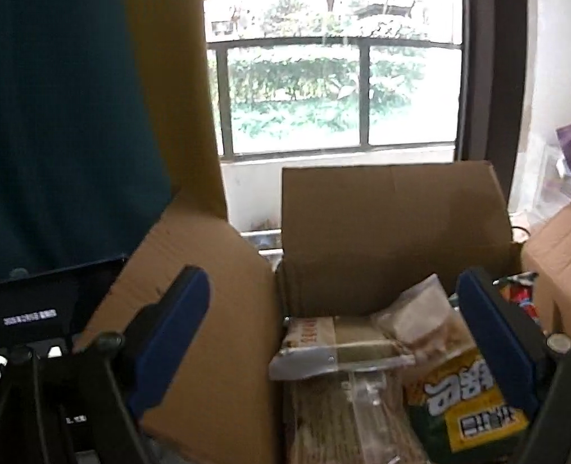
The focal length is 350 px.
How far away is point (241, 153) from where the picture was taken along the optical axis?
1822 millimetres

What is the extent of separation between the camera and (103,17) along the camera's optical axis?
0.162 m

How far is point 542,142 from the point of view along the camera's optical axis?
5.570ft

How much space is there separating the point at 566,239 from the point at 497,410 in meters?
0.196

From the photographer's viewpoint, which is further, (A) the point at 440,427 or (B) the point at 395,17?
(B) the point at 395,17

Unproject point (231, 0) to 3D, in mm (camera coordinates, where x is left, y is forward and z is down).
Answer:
(281, 1306, -1038)

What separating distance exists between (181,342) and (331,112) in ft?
5.996

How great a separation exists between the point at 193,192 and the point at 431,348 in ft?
0.760

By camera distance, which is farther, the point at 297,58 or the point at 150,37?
the point at 297,58

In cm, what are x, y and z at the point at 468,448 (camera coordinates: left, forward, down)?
(-12.2, 18.7, 16.4)

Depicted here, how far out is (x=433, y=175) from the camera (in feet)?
1.229

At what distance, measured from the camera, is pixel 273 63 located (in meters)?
1.589

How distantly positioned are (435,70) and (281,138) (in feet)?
3.238

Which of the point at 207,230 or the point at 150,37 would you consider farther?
the point at 207,230

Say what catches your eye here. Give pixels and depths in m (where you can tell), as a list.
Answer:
- cardboard box (389,233): 0.347 m
- clock tablet (24,323)
- brown ridged pack (350,429): 0.203 m

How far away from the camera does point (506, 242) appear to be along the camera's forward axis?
32.8 centimetres

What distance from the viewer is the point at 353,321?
30.6 cm

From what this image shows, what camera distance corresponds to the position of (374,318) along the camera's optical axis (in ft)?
1.029
